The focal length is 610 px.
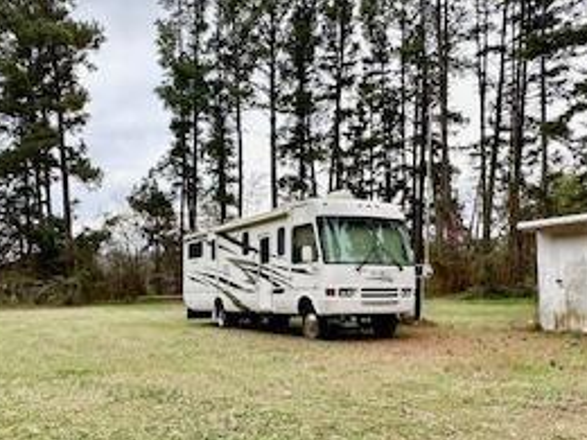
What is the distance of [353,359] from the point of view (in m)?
8.36

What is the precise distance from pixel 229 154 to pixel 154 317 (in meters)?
13.4

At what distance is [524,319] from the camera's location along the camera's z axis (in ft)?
44.8

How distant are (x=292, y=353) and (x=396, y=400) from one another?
350 cm

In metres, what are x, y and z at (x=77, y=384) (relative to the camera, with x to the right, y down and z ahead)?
(-2.40, 1.83, 6.30)

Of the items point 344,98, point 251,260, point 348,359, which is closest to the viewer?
point 348,359

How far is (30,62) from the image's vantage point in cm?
2655

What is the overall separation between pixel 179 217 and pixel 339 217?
784 inches

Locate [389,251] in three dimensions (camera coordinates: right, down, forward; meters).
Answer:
(1.60, 0.64, 11.00)

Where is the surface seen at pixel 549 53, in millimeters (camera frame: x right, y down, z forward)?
(7757, -4962, 21085)

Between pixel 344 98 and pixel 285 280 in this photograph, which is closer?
pixel 285 280

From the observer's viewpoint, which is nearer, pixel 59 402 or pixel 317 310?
pixel 59 402

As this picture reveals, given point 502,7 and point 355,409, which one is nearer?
point 355,409

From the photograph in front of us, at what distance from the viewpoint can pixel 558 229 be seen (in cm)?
1080

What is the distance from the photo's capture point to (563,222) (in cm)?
1029

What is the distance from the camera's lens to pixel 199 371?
739 cm

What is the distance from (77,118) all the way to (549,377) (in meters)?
24.6

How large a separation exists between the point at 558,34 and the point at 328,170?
11.8 m

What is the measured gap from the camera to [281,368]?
7581 millimetres

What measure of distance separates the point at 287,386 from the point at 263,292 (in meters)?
5.75

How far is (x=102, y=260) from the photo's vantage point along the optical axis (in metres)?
26.7

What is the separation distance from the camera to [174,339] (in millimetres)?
11000

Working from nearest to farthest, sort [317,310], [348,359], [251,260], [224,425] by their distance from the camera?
[224,425] → [348,359] → [317,310] → [251,260]
